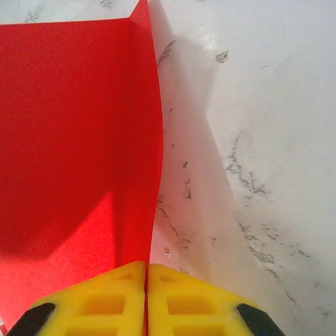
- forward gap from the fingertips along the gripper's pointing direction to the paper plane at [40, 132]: 35 millimeters.
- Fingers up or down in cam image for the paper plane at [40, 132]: Up.
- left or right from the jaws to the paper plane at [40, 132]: Left.
